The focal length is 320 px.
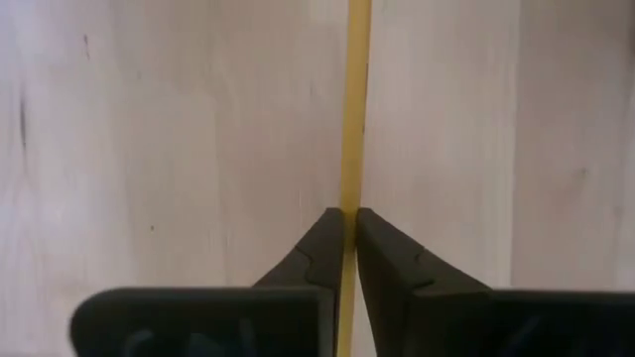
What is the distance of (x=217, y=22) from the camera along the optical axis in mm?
146

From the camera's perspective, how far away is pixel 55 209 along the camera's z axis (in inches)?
6.30

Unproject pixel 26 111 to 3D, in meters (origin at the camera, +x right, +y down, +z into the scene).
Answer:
(-0.142, -0.031, 0.156)

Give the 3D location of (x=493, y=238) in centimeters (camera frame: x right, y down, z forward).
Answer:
(8.2, 2.9, 14.8)

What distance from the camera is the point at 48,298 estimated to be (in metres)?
0.165

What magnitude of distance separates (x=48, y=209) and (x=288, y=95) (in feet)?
0.440

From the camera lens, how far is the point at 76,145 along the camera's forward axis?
156 millimetres

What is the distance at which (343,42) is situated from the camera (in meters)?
0.143

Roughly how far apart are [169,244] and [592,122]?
203 millimetres

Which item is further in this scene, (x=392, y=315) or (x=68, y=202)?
(x=68, y=202)

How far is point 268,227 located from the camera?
0.505 feet

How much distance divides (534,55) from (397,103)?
62 millimetres

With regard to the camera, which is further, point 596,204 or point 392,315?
point 596,204

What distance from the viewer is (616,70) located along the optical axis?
0.137 meters

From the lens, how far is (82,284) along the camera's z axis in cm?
16.3
